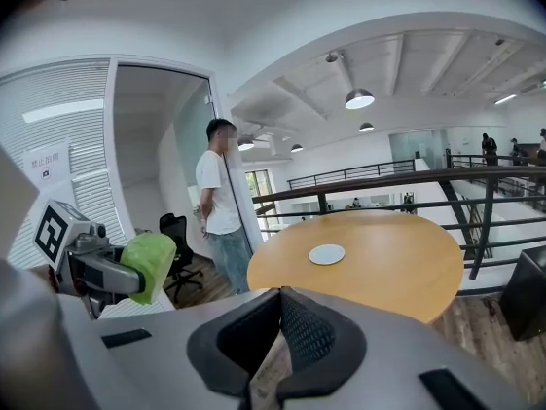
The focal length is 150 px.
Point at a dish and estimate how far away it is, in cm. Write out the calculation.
Location: (328, 255)
Edges: (309, 255), (344, 255)
Size in pixels = 344 - 309 = 35 px
True size ≈ 15.6 cm
Depth = focal length × true size / size in pixels = 150 × 15.6 / 35 = 66.9 cm
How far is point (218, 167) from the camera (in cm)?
105.9
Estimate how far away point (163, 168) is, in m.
2.595
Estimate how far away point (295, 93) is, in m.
3.626
